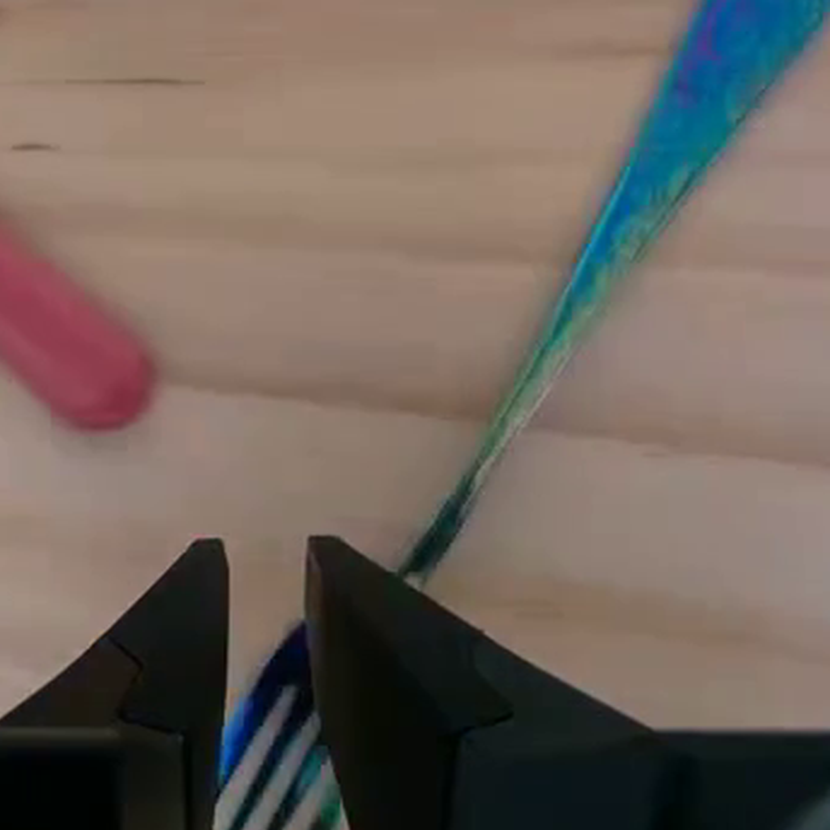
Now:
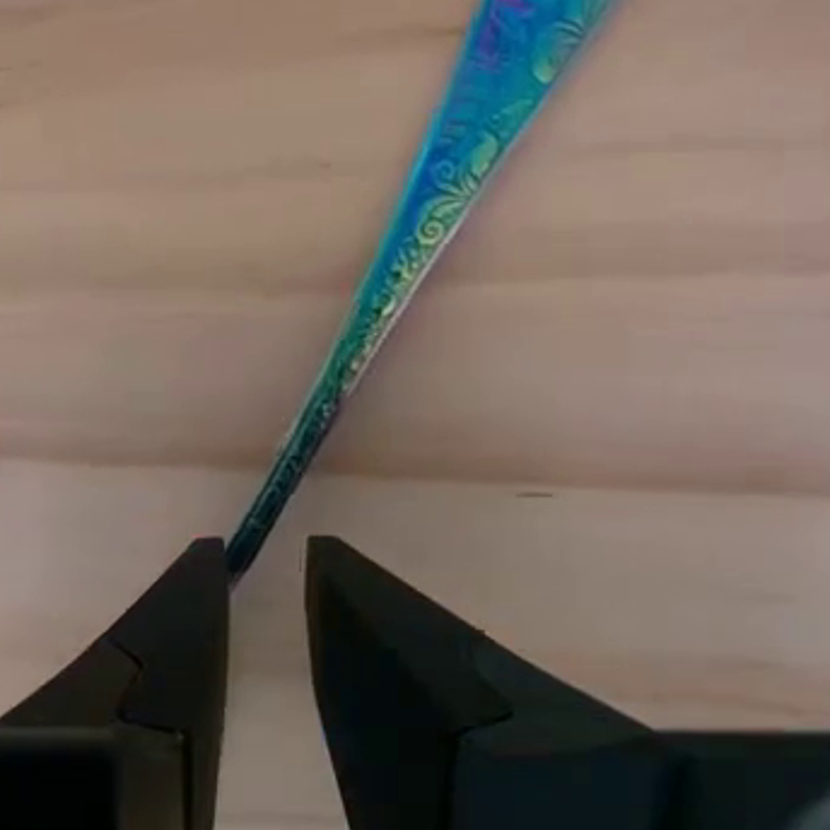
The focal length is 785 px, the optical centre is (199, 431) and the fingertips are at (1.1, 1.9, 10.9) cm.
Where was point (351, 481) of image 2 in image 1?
[537, 434]
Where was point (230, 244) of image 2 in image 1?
[434, 218]
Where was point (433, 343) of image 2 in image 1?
[626, 320]
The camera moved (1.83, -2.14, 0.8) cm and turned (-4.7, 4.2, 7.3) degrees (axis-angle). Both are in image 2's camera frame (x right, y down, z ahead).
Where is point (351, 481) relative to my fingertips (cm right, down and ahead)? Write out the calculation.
Match in image 1: (537, 434)
Lens distortion: small
Without the rotation = (537, 434) rotated by (4.7, -4.2, -7.3) degrees = (466, 332)
Shift in y = 332 - 481 = -149 px
Pixels from centre = 332 - 431 = -99 px
Depth = (focal length * move down - pixels from centre * move ahead) / shift = (785 * (-2.14) - (-99) * 0.8) / (-149) = (-1679.9 - (-79.2)) / (-149) = -1600.7 / (-149) = 10.7 cm
Right of the camera = (x - centre x) * depth / focal length = (351 - 199) * 10.7 / 785 = 2.1 cm
Down from the camera = (y - centre y) * depth / focal length = (481 - 431) * 10.7 / 785 = 0.7 cm
From the fingertips = (right, down, depth) - fingertips = (2.1, 0.7, 10.7) - (1.1, 1.9, 10.9) = (1.0, -1.2, -0.2) cm
Would closing now pinch that exact spot? maybe
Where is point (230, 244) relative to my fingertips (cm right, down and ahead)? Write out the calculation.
Match in image 1: (434, 218)
Lens distortion: small
Without the rotation = (434, 218) rotated by (4.7, -4.2, -7.3) degrees = (345, 127)
Shift in y = 127 - 244 = -117 px
Pixels from centre = 127 - 431 = -304 px
Depth = (focal length * move down - pixels from centre * move ahead) / shift = (785 * (-2.14) - (-304) * 0.8) / (-117) = (-1679.9 - (-243.2)) / (-117) = -1436.7 / (-117) = 12.3 cm
Right of the camera = (x - centre x) * depth / focal length = (230 - 199) * 12.3 / 785 = 0.5 cm
Down from the camera = (y - centre y) * depth / focal length = (244 - 431) * 12.3 / 785 = -2.9 cm
From the fingertips = (right, down, depth) - fingertips = (0.5, -2.9, 12.3) - (1.1, 1.9, 10.9) = (-0.6, -4.8, 1.4) cm
Would closing now pinch that exact spot? no
